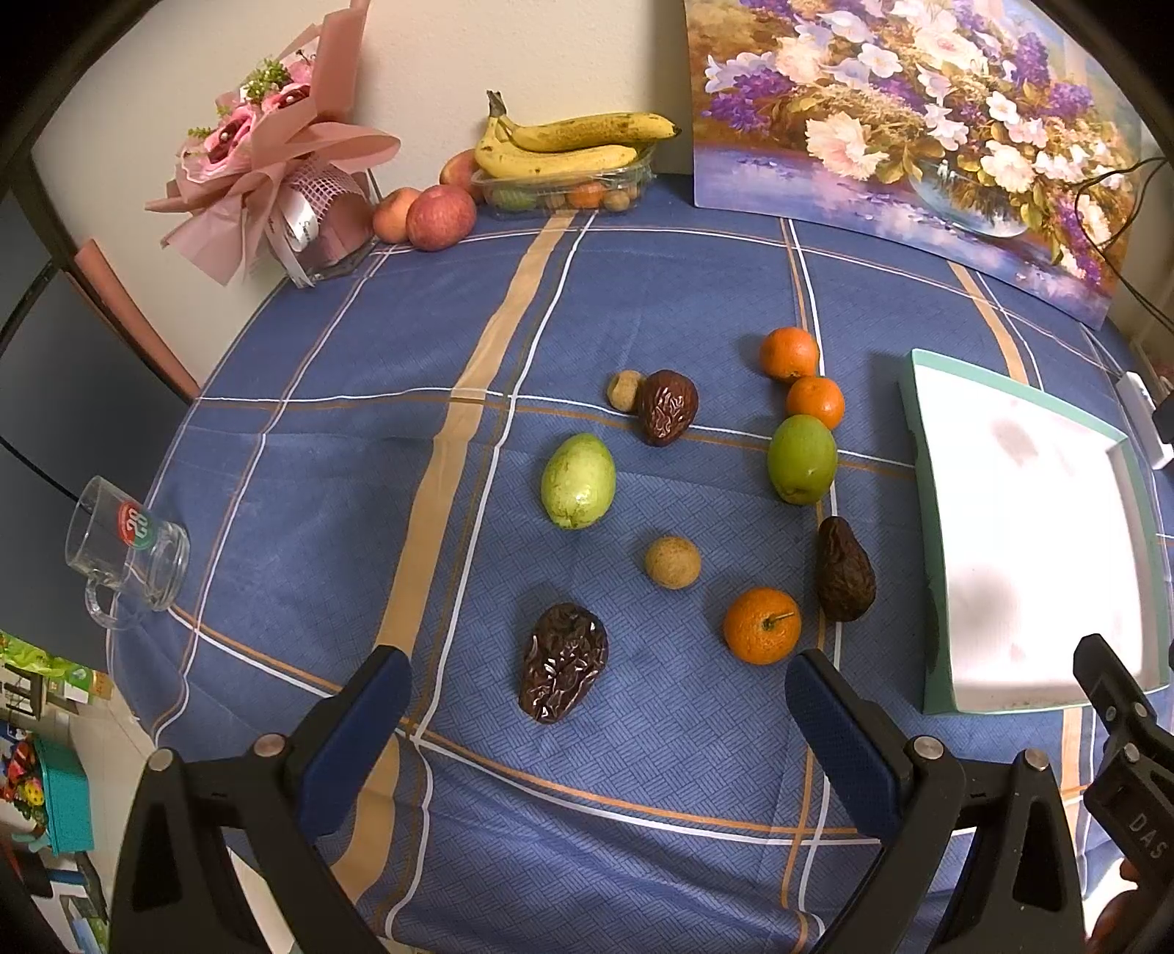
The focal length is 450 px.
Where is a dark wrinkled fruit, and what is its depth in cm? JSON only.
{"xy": [564, 660], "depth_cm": 18.9}
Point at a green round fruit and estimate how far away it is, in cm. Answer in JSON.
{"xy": [800, 459], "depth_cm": 20.9}
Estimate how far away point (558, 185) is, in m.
0.363
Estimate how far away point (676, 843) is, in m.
0.166
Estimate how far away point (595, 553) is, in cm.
23.5
